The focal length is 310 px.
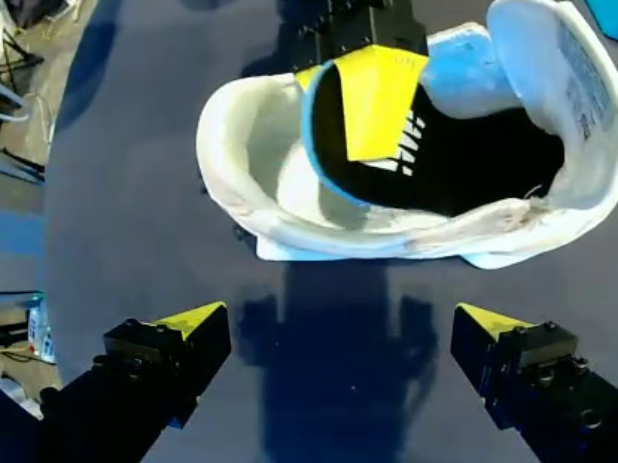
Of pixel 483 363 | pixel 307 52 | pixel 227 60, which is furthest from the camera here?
pixel 227 60

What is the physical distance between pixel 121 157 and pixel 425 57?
25.2cm

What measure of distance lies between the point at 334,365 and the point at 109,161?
0.249m

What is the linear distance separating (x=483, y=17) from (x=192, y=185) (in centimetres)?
29.7

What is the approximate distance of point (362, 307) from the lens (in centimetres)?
20.6

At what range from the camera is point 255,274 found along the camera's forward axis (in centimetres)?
21.5

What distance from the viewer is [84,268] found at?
0.232 m

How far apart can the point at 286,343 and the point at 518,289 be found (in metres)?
0.174

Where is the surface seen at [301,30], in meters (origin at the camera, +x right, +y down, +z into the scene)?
(-0.005, -0.079, 0.105)

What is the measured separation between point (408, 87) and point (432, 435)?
24.1 centimetres

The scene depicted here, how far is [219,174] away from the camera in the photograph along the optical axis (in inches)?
4.54

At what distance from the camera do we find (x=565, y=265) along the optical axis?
189mm

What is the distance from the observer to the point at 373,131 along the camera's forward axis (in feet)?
0.307

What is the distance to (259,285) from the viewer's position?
214 millimetres

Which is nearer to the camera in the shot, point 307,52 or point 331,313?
point 307,52

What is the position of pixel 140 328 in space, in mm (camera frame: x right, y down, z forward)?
(-47, 28, 76)

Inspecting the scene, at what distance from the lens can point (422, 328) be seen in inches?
7.89

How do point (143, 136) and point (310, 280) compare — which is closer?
point (310, 280)

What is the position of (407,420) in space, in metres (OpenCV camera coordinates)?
(0.068, 0.145, 0.197)

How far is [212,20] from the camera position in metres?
0.234

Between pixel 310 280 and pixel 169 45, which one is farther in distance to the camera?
pixel 169 45

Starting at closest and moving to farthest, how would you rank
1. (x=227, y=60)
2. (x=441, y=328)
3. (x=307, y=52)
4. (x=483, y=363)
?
1. (x=483, y=363)
2. (x=307, y=52)
3. (x=441, y=328)
4. (x=227, y=60)

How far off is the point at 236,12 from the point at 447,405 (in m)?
0.376
